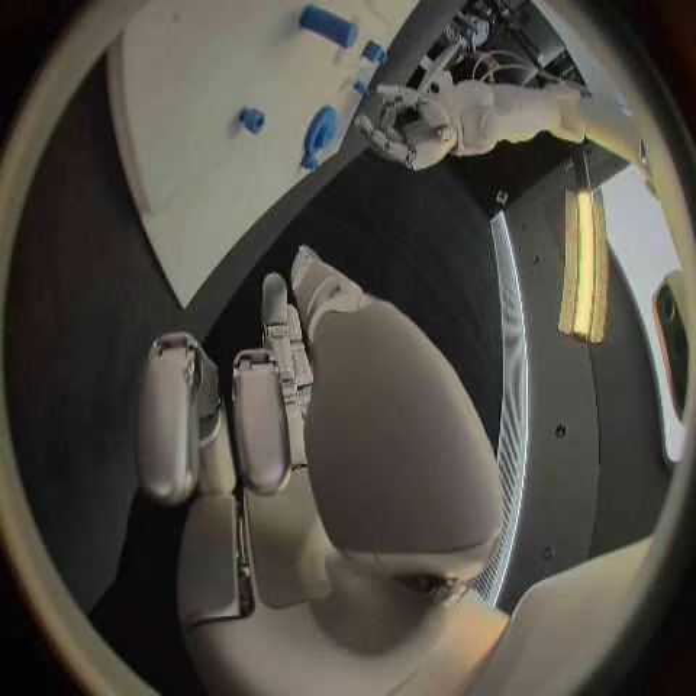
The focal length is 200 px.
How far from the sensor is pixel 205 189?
4.23 inches

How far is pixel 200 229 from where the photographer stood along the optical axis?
0.132 meters

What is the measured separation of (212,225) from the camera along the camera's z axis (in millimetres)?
146

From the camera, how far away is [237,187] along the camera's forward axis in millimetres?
147

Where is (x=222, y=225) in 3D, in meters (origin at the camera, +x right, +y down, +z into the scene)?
(-0.123, -0.100, 0.162)

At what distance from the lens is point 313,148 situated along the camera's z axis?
216 millimetres

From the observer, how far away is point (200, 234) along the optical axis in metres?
0.136

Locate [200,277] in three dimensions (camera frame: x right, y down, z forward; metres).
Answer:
(-0.155, -0.061, 0.174)

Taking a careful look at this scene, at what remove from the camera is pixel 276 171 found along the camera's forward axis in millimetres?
193

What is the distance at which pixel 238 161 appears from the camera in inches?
4.83

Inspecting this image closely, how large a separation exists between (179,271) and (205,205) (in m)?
0.053

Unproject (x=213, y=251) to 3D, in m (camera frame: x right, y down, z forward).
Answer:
(-0.139, -0.083, 0.174)

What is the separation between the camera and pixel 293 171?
0.767 feet
